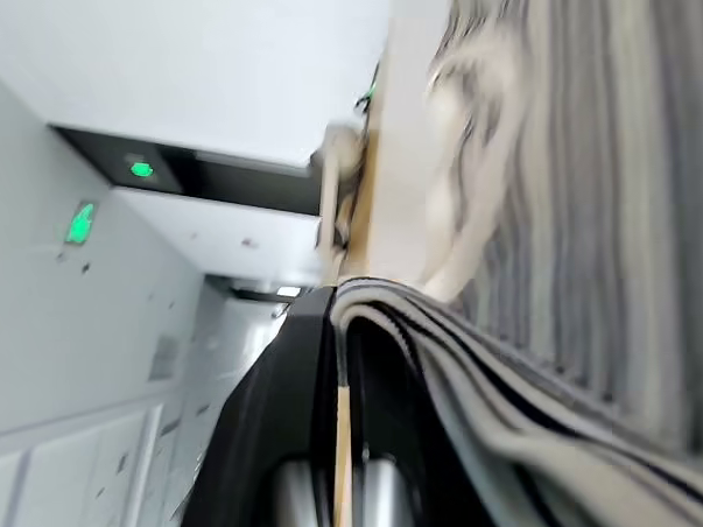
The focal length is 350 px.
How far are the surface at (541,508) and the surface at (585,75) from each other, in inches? 5.3
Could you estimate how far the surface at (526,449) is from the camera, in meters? 0.066
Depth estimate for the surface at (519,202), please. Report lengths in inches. 5.9
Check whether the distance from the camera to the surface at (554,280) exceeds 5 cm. Yep
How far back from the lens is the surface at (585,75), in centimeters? 12.4
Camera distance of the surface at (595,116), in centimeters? 11.7
